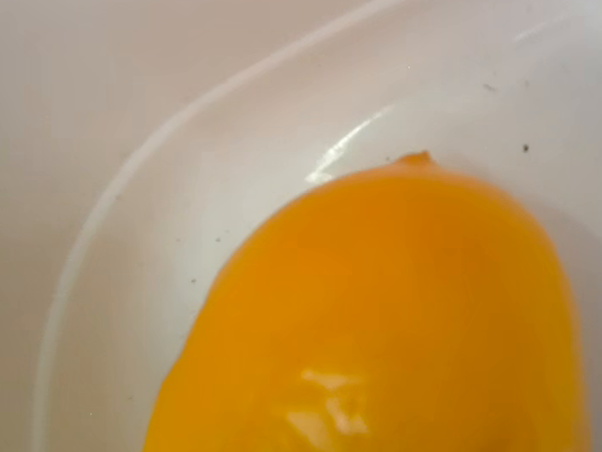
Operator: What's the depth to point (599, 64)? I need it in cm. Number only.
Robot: 8.8
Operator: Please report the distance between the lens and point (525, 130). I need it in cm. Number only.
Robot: 9.4
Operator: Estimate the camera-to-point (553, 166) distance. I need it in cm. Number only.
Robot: 9.3
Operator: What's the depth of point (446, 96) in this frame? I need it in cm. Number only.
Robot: 9.6
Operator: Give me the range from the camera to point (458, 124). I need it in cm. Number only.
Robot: 9.6
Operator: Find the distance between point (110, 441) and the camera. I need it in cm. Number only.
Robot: 13.0
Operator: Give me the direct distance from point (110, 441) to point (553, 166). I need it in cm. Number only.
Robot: 10.4
